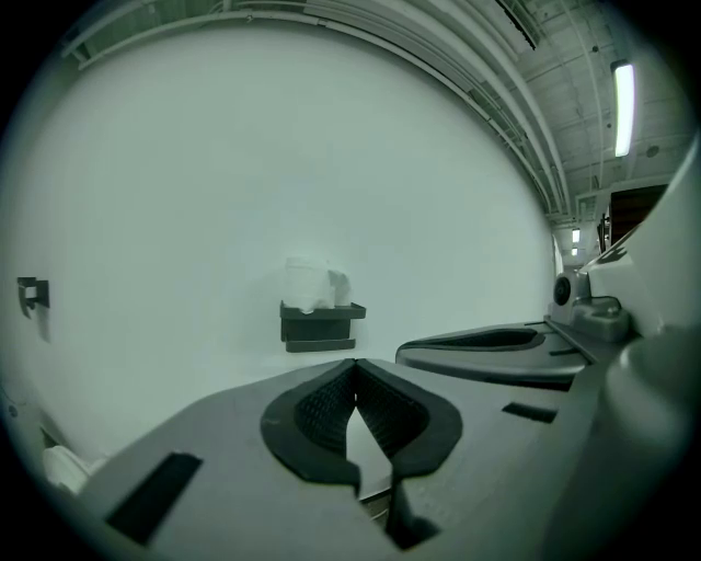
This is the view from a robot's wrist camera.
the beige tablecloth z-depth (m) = beige tablecloth not found
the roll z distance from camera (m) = 0.285
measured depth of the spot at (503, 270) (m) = 0.791
